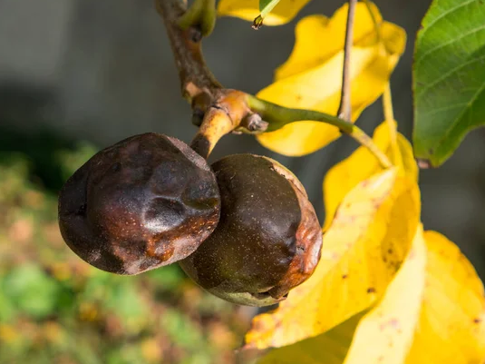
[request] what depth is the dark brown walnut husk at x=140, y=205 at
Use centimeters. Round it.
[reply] about 23 cm
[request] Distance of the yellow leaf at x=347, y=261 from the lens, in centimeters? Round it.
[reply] about 29 cm
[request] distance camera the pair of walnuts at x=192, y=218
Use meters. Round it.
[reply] about 0.23 m
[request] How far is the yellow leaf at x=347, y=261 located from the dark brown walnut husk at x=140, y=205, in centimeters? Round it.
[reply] about 9 cm
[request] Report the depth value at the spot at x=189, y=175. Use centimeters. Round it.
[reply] about 23 cm
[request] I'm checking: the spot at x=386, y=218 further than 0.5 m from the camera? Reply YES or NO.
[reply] NO
